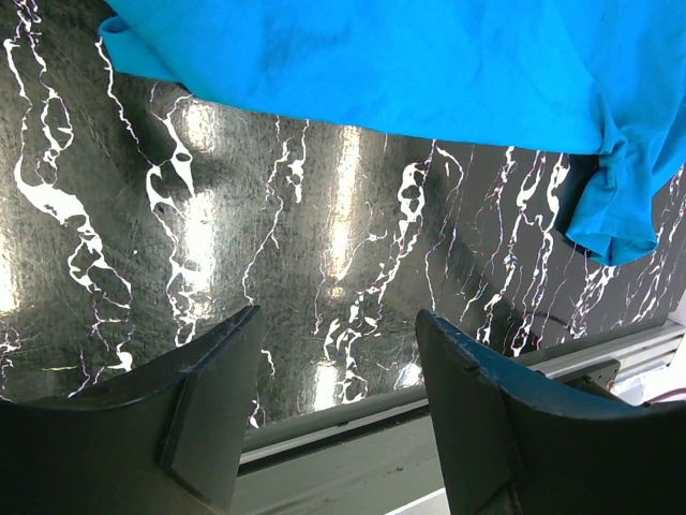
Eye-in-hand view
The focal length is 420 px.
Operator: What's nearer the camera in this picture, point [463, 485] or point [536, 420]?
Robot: point [536, 420]
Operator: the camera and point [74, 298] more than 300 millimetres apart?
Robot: No.
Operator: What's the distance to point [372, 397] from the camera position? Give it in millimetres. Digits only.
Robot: 368
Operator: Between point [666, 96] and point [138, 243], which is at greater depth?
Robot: point [666, 96]
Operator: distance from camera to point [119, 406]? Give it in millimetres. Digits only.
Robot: 57
